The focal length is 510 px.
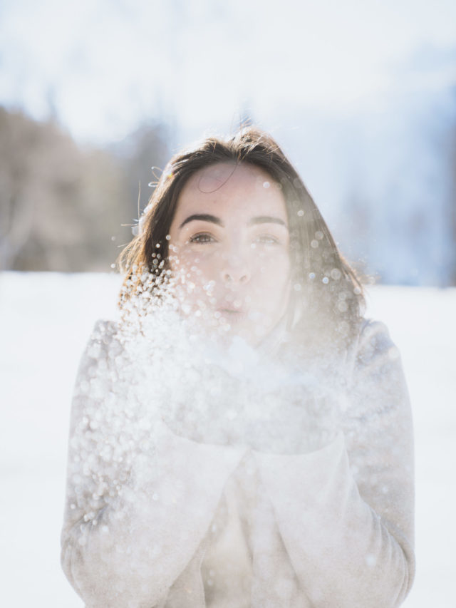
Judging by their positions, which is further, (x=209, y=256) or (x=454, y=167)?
(x=454, y=167)

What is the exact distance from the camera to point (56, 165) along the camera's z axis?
23219mm

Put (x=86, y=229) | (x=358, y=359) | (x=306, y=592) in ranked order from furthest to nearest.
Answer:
1. (x=86, y=229)
2. (x=358, y=359)
3. (x=306, y=592)

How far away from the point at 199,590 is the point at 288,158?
3.58ft

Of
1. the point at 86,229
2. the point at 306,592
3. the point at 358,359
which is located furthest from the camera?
the point at 86,229

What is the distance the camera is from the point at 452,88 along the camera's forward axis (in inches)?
1043

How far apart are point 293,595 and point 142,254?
0.93 metres

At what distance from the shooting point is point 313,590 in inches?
39.8

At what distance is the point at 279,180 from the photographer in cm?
134

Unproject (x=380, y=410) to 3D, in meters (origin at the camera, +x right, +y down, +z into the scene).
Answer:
(0.35, 0.24, 1.16)

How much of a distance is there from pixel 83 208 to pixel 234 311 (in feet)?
81.9

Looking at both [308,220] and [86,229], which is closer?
[308,220]

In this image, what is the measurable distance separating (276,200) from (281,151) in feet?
0.67

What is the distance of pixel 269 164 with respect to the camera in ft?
4.38

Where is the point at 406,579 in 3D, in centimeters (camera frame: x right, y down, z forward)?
(37, 57, 105)

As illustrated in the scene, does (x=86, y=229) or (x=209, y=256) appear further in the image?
(x=86, y=229)

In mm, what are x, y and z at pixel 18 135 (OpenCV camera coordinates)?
(-8574, -6871, 20688)

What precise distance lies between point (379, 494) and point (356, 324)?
1.37 feet

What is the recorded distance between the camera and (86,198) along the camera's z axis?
80.0ft

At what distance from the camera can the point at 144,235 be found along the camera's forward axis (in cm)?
144

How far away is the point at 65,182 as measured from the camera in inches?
938

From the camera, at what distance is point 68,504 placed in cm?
107

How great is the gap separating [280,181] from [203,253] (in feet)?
1.12
